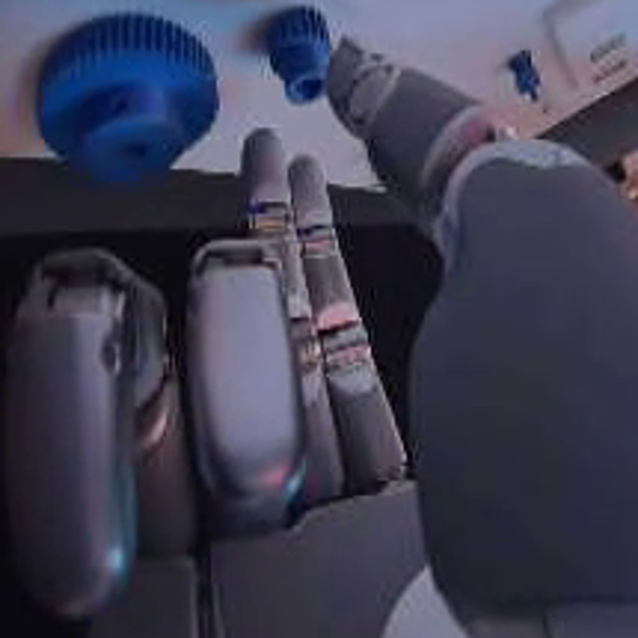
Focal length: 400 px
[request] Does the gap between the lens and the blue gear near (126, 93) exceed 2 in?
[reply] Yes
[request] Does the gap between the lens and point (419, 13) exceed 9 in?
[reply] No
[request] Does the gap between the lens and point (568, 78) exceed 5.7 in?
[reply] Yes
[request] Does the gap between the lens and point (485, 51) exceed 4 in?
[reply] Yes
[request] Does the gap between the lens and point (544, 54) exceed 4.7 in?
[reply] Yes
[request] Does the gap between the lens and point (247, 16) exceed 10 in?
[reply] No
